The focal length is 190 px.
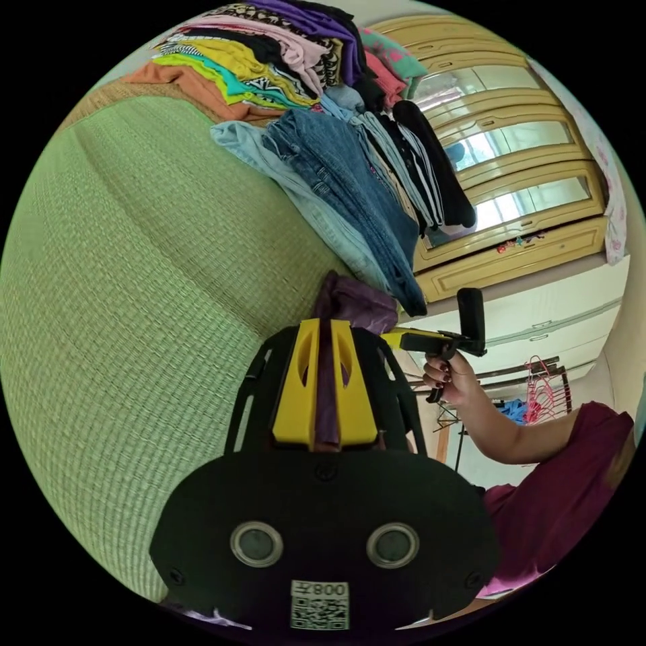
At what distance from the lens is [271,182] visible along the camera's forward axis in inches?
13.32

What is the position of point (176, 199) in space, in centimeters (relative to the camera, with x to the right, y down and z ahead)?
(-23.2, -20.2, 19.9)

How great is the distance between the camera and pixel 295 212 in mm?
373

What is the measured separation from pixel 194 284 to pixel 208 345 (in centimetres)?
8.6

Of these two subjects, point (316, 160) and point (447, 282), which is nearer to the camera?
point (316, 160)

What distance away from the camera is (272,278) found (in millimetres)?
309

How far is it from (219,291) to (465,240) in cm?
178.1

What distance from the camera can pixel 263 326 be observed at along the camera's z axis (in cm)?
27.6

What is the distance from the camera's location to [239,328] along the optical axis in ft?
0.826

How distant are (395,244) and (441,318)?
1918 mm

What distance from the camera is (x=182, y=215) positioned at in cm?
20.7

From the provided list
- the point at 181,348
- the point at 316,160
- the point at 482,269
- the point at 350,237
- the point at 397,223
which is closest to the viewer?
the point at 181,348

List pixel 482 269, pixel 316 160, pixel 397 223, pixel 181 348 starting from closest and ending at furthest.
pixel 181 348 < pixel 316 160 < pixel 397 223 < pixel 482 269

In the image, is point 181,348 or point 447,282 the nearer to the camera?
point 181,348

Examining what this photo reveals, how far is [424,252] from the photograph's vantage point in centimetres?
145.8

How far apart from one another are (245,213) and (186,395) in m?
0.307

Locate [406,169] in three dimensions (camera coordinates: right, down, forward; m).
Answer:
(0.334, -0.653, 0.575)

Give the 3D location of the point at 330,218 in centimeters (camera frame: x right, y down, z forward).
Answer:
(1.1, -23.4, 36.4)

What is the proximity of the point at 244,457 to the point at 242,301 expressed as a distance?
25.0cm

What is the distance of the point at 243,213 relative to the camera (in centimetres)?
28.7

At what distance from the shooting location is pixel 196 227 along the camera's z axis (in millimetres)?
225

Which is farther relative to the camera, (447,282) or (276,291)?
(447,282)

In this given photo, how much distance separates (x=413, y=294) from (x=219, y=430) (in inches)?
18.24
